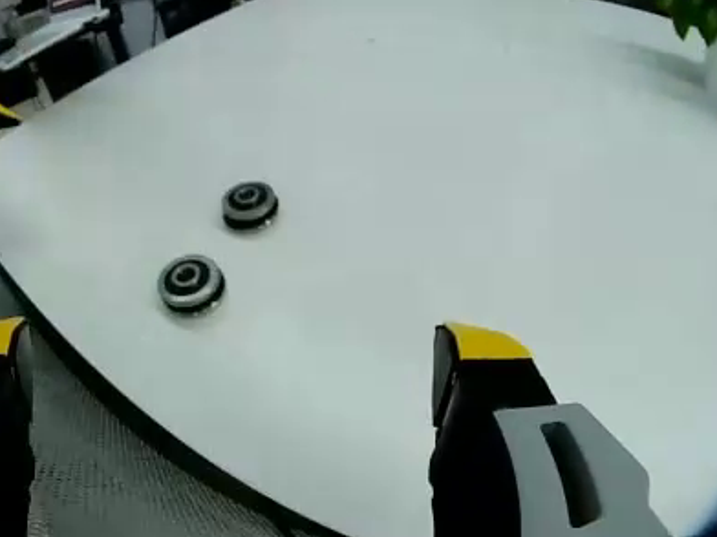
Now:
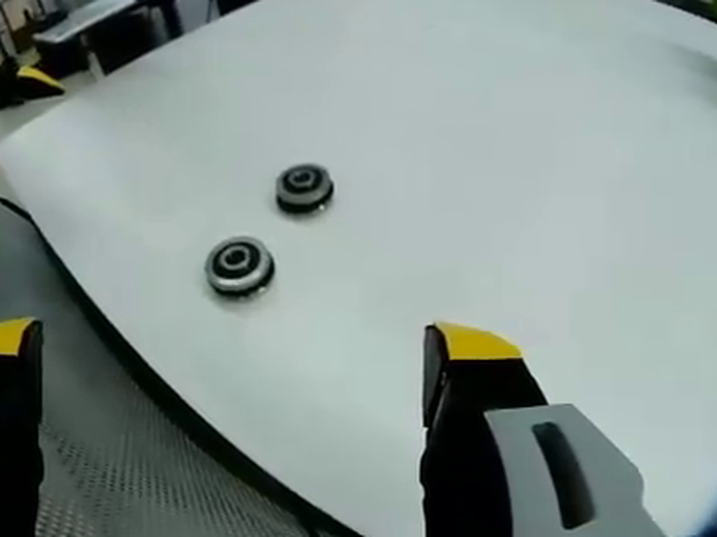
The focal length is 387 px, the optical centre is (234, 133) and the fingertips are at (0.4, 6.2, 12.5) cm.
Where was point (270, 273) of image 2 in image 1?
[221, 289]
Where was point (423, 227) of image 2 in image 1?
[370, 235]
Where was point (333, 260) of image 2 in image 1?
[282, 272]
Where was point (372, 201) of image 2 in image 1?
[319, 214]
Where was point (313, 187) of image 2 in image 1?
[258, 203]
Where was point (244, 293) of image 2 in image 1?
[196, 308]
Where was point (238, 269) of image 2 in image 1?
[189, 286]
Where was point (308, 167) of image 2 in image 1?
[252, 184]
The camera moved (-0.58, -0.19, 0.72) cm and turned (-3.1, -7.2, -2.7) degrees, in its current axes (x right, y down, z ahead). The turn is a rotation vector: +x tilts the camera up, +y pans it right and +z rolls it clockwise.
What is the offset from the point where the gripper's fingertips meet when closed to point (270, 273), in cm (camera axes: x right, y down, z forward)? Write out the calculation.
In image 1: (221, 289)
Lens distortion: small
With the camera's turn undone = (221, 289) rotated by (3.1, 7.2, 2.7) degrees = (263, 266)
Disparity in x = 263 − 270 = -7 px, too small to triangulate
Depth ≈ 23.0 cm
Right of the camera ≈ 2.3 cm
Down from the camera ≈ 8.8 cm
From the fingertips = (right, down, depth) − fingertips = (2.3, 8.8, 23.0) − (0.4, 6.2, 12.5) = (1.9, 2.6, 10.5) cm
Is that point where the fingertips would close? no
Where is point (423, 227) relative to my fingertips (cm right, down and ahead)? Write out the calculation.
In image 1: (370, 235)
Lens distortion: too large to triangulate
Depth ≈ 23.8 cm
Right of the camera ≈ 13.0 cm
Down from the camera ≈ 6.4 cm
From the fingertips = (right, down, depth) − fingertips = (13.0, 6.4, 23.8) − (0.4, 6.2, 12.5) = (12.6, 0.2, 11.3) cm
Is that point where the fingertips would close? no
